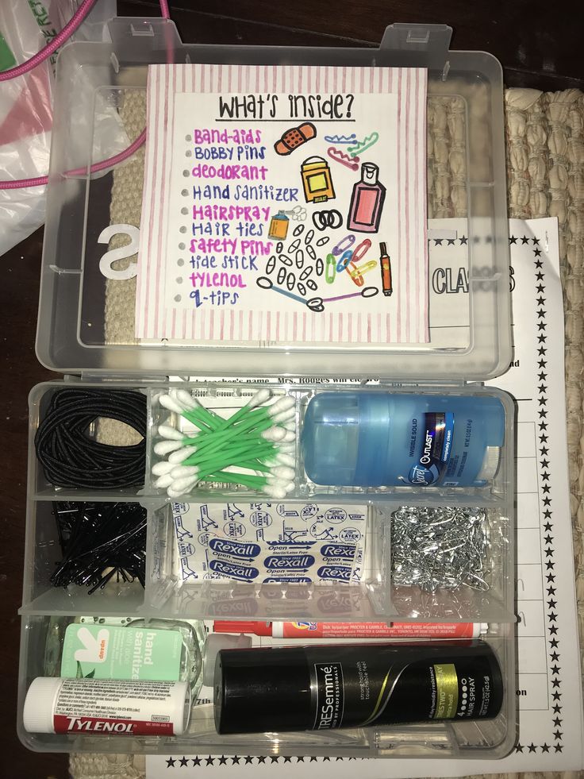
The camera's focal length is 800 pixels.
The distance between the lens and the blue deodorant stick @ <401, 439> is 0.38 m.
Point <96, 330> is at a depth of 0.41 m.
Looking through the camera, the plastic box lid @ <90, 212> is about 0.42 m away.
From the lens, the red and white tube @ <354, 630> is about 0.42 m away.
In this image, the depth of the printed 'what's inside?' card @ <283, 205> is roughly 0.41 m.
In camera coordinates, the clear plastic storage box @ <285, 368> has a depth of 0.41 m.
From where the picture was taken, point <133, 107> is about 0.42 m away.
